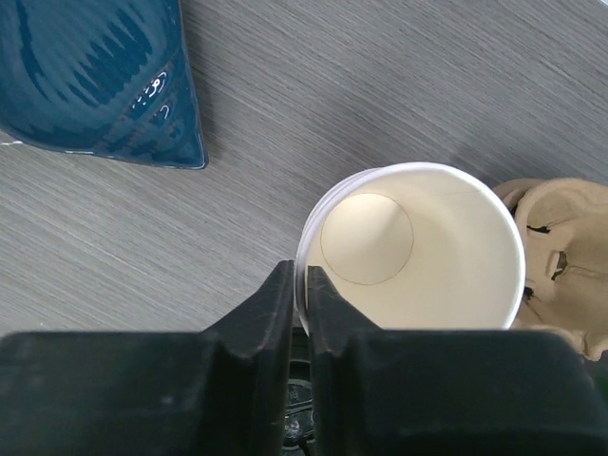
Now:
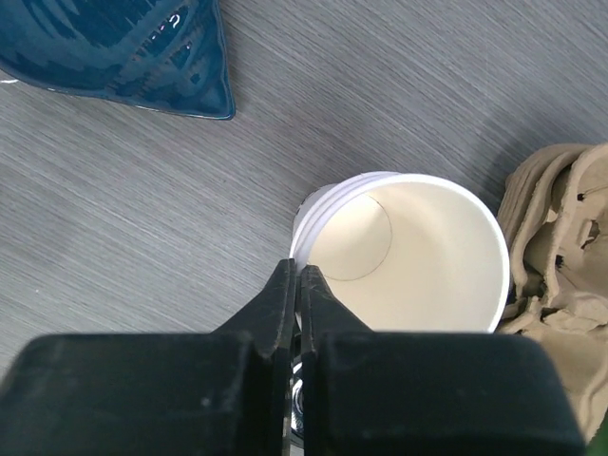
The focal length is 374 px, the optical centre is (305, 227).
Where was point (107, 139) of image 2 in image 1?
[102, 187]
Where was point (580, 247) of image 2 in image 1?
[550, 278]
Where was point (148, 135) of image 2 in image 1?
[137, 183]
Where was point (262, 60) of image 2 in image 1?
[236, 112]
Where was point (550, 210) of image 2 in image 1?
hidden
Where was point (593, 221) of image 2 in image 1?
[561, 253]
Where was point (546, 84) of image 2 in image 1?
[510, 120]
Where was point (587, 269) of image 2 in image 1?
[558, 300]
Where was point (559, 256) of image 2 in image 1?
[528, 288]
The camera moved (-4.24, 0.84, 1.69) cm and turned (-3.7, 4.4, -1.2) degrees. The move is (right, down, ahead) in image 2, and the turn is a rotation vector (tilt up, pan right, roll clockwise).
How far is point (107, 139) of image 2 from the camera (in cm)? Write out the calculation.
In image 1: (102, 187)
Lens distortion: small
Corrected for the turn = (102, 187) rotated by (3.7, -4.4, 1.2) degrees = (62, 155)
Disparity in x = 62 - 107 = -45 px
Pixels from centre = 62 - 305 = -243 px
Depth = (focal length * move right - pixels from centre * move ahead) / disparity = (374 * (-4.24) - (-243) * 1.69) / (-45) = (-1585.76 - (-410.67)) / (-45) = -1175.09 / (-45) = 26.1 cm
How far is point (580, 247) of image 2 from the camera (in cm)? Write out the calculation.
In image 1: (550, 278)
Lens distortion: small
Corrected for the turn = (550, 278) rotated by (3.7, -4.4, 1.2) degrees = (509, 256)
Disparity in x = 509 - 580 = -71 px
Pixels from centre = 509 - 305 = 204 px
Depth = (focal length * move right - pixels from centre * move ahead) / disparity = (374 * (-4.24) - 204 * 1.69) / (-71) = (-1585.76 - 344.76) / (-71) = -1930.52 / (-71) = 27.2 cm
